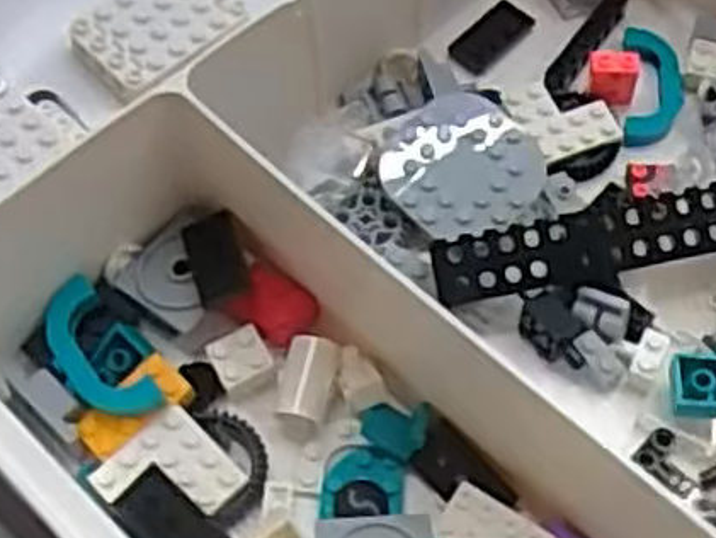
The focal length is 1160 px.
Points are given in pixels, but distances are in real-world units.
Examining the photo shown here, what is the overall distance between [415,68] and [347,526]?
165 mm

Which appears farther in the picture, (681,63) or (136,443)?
(681,63)

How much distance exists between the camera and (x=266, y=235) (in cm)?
37.1

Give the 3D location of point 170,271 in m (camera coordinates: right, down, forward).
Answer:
(-0.057, 0.001, 0.361)

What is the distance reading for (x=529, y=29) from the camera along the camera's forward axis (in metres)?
0.419

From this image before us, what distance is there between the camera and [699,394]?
334 millimetres

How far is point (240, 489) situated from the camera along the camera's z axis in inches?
12.97

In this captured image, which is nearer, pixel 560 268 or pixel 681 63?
pixel 560 268

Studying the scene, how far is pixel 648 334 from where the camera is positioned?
0.349m

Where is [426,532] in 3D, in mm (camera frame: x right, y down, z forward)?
(19, 71, 321)

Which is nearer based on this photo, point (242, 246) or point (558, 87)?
point (242, 246)

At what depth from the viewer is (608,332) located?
1.144 ft

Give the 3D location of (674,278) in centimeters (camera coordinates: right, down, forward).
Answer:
(9.9, 0.3, 36.2)

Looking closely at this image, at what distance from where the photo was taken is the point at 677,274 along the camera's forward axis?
14.24 inches

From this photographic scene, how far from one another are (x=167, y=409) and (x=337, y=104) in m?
0.122

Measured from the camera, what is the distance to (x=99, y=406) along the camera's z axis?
0.335 metres

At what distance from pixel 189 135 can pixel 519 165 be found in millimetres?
106

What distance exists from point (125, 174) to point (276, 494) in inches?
4.12

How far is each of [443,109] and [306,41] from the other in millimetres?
51

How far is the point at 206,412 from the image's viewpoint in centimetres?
34.6

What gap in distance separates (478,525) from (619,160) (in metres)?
0.141
